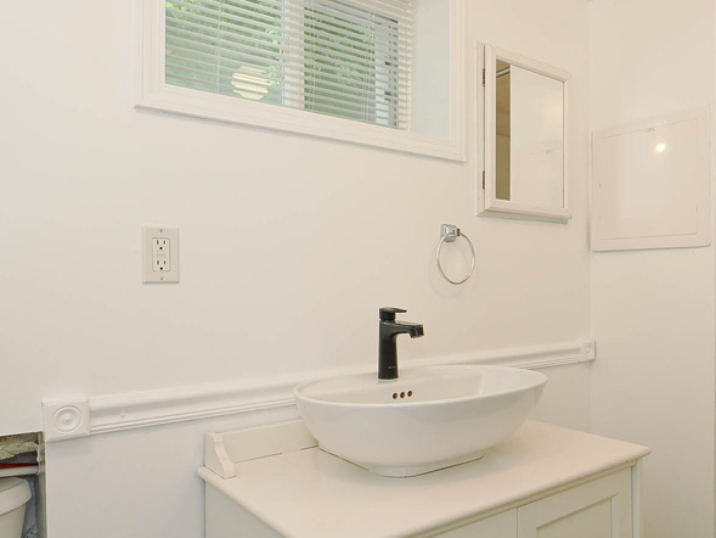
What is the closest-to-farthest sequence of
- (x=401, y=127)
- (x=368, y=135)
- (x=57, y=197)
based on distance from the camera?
(x=57, y=197), (x=368, y=135), (x=401, y=127)

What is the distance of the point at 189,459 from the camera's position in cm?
132

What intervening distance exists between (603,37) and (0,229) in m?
1.91

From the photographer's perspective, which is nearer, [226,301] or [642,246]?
[226,301]

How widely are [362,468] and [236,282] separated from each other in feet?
1.65

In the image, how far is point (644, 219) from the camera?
184 centimetres

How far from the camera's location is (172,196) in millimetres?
1327

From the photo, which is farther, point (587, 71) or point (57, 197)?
point (587, 71)

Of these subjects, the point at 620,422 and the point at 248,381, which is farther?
the point at 620,422

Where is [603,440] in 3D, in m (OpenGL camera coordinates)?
(0.62, -0.43, -1.36)

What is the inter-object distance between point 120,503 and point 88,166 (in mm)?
677

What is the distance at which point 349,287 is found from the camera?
59.9 inches

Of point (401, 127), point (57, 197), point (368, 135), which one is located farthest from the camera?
point (401, 127)

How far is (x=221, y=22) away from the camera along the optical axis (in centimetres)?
155

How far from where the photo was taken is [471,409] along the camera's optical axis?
1.05 meters

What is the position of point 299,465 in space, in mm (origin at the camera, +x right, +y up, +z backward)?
(-117, -427, -1288)

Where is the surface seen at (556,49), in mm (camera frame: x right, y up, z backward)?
(706, 778, -1964)

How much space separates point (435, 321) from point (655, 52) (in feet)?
3.93

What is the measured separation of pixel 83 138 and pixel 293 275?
51cm

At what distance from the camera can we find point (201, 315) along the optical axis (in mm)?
1346

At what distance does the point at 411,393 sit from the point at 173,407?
52cm

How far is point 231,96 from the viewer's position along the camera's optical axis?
55.8 inches

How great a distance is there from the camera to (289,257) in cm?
145
